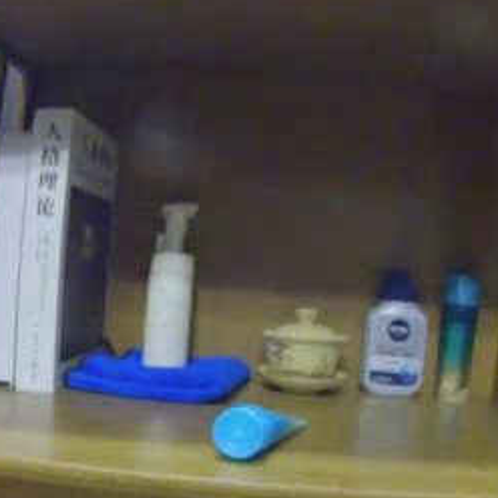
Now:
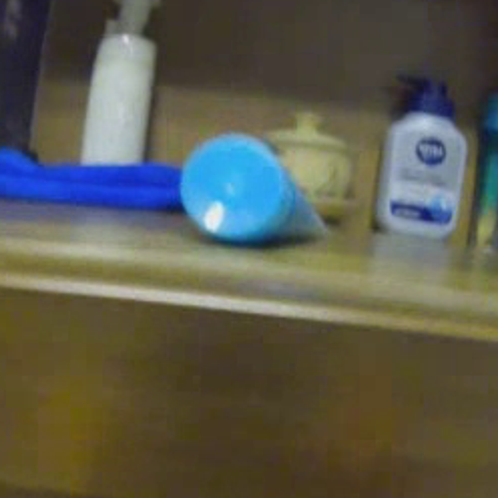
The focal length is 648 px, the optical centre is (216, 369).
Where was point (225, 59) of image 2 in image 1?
[246, 259]
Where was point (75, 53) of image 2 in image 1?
[133, 262]
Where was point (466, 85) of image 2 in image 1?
[433, 262]
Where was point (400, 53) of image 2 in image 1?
[381, 235]
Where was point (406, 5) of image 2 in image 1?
[382, 202]
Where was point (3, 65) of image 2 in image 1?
[84, 278]
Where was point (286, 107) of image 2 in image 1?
[291, 300]
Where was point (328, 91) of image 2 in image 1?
[323, 280]
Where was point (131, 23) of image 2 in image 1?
[174, 239]
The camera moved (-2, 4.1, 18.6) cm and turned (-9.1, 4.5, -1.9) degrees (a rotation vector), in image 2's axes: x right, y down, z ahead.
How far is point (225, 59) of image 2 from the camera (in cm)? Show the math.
In image 1: (246, 259)
Lens distortion: too large to triangulate
Depth by eye ≈ 43.7 cm
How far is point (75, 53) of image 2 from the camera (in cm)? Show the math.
In image 1: (133, 262)
Lens distortion: too large to triangulate
Depth by eye ≈ 43.7 cm
